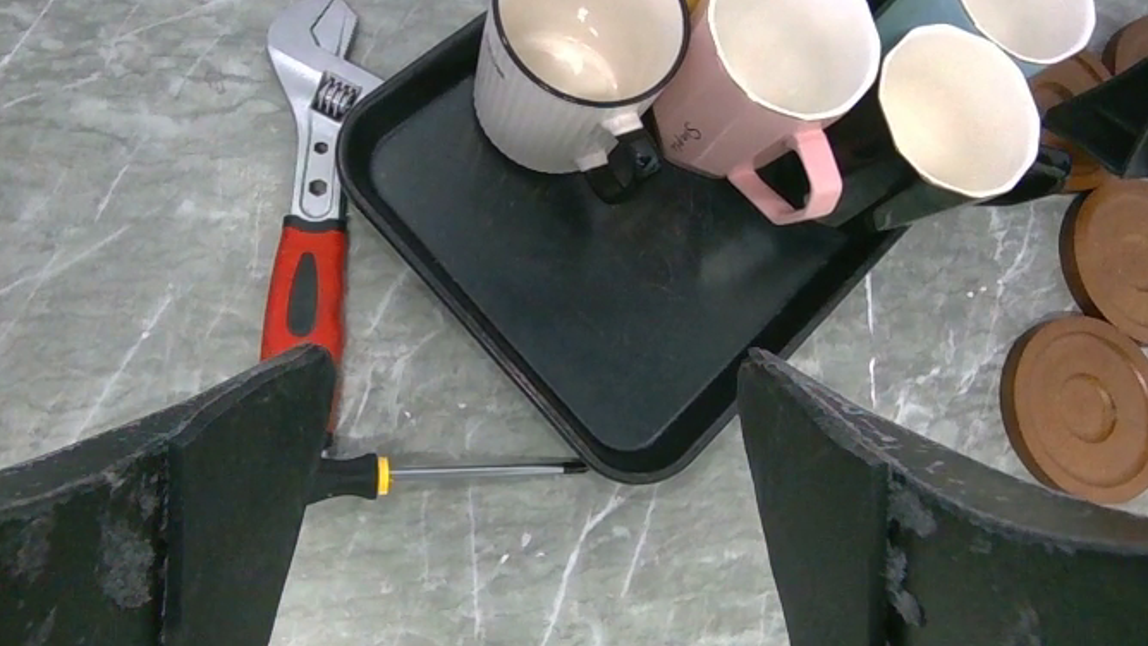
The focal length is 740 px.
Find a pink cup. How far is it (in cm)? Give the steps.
Pixel: (779, 71)
Edge pixels: (691, 43), (845, 110)
Size in pixels = sqrt((845 - 691)**2 + (110 - 43)**2) = 168 px
Real size ~ 7.3 cm
Distance = focal length * real size / size in pixels = 740 * 7.3 / 168 = 32.2 cm
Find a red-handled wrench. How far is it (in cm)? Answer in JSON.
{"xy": [313, 31], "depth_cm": 38.0}
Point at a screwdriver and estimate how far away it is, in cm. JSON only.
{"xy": [363, 475], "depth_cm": 32.9}
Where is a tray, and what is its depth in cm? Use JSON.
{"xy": [616, 298], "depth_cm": 39.5}
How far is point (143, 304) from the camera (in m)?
0.347
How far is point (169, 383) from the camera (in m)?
0.342
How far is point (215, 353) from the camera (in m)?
0.349
